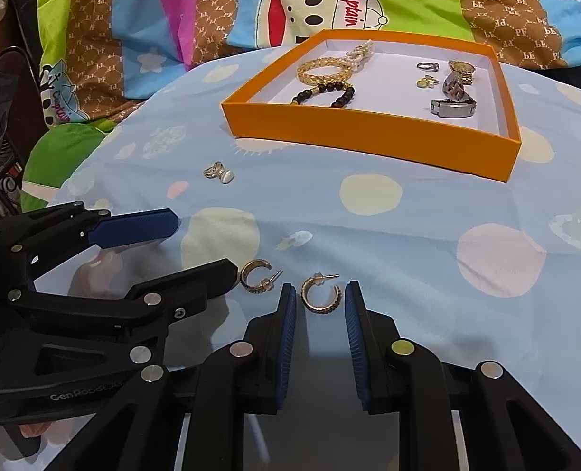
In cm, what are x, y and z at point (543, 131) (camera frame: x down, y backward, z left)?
(-8.2, -16.0, -20.1)

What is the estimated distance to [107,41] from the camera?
16.59 inches

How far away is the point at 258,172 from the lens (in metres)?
0.194

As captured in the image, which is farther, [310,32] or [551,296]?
[310,32]

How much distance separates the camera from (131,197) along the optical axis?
22.1 centimetres

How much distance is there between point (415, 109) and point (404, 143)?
0.073 meters

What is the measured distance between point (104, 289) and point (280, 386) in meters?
0.156

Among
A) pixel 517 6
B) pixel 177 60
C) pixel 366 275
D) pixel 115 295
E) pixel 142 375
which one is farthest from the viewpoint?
pixel 177 60

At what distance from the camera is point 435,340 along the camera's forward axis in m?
0.105

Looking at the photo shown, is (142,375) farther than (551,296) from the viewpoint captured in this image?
No

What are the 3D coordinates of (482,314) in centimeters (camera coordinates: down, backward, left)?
(3.6, -10.5, -8.2)

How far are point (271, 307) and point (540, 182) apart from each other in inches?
7.07

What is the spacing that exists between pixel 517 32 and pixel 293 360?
46.8cm

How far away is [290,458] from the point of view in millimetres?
91

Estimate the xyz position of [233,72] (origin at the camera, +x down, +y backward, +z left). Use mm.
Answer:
(-211, -338, 79)

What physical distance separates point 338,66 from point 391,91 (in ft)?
0.250

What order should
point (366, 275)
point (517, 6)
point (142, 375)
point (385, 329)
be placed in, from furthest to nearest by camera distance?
point (517, 6) > point (366, 275) > point (385, 329) > point (142, 375)

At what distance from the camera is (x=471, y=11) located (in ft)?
0.896

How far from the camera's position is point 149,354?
77 mm

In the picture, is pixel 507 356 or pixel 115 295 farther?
pixel 115 295

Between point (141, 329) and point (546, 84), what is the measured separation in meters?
0.410

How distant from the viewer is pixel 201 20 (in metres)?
0.458

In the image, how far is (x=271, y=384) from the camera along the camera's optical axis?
0.233 ft
